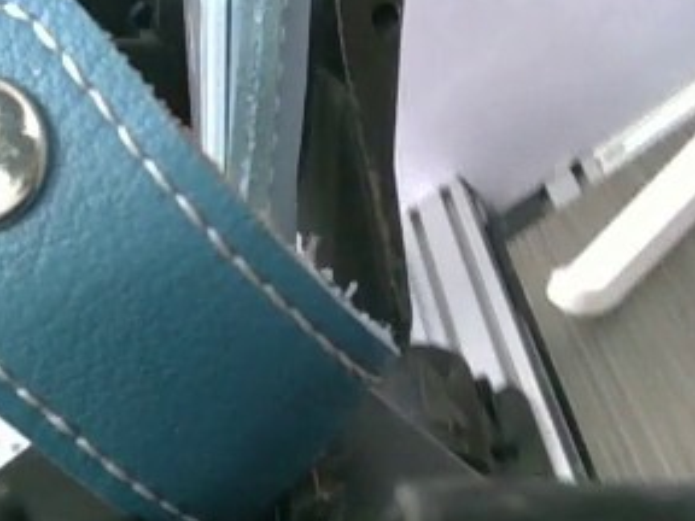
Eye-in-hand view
**Question:** How far back is the spot at column 177, row 73 relative to the spot at column 42, row 97, as seen by the camera (millimeters)? Tell me briefly.
**Answer:** by 173 millimeters

**Question:** How far do you reckon the spot at column 174, row 290 is from the spot at column 42, row 97 (millimeters)? Tell me briefly.
**Answer:** It comes to 16 millimeters.

**Question:** At what distance from the camera does the spot at column 549, row 172 appear (millimeters)? Tell me briefly.
**Answer:** That's 810 millimeters.

**Question:** Which is nearer to us in this shot, the spot at column 573, row 73 or the spot at column 49, row 249? Tell me briefly.
**Answer:** The spot at column 49, row 249, it seems.

**Question:** please estimate depth for the spot at column 174, row 290
Measure in millimeters. Tell me briefly.
**Answer:** Its depth is about 73 millimeters.

**Question:** How far are the spot at column 549, row 172 and the spot at column 177, row 73 from each other (millimeters)? Tell me briefly.
**Answer:** About 599 millimeters, straight-line.

**Question:** So how far is the spot at column 573, row 73 from the spot at column 49, row 249 (millimeters)? Tell me briefly.
**Answer:** Straight line: 726 millimeters.

